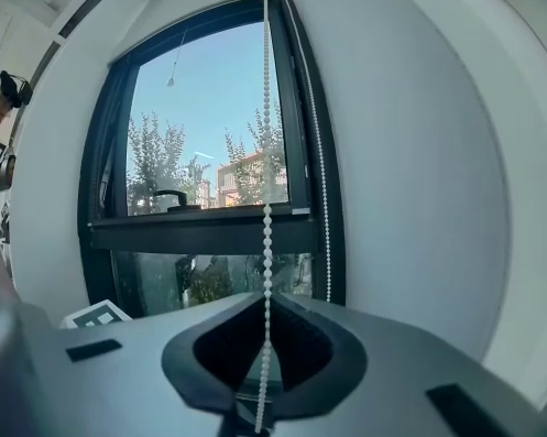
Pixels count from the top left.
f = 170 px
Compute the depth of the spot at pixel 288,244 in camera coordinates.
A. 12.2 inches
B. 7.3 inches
A.
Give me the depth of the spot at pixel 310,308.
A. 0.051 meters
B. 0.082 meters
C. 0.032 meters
B.
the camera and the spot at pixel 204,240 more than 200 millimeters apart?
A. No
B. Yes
B.
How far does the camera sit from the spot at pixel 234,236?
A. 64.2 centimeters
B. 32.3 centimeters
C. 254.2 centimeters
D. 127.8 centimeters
B.
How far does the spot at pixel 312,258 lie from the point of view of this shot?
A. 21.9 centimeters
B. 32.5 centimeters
B.
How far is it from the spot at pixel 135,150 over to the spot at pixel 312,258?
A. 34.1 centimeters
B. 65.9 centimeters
B.
